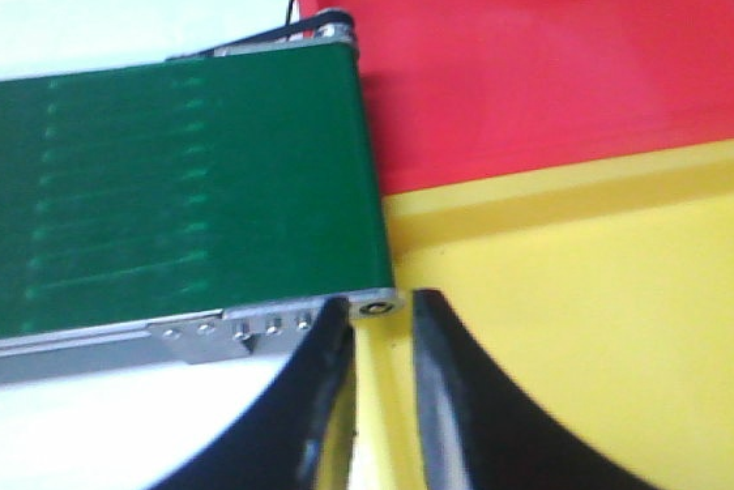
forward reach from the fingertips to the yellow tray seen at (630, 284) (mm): 219
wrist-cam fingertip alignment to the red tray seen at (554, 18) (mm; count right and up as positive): +120, +9
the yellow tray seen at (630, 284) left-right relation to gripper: right
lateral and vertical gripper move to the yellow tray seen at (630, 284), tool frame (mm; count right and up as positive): +136, -117
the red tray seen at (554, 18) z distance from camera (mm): 461
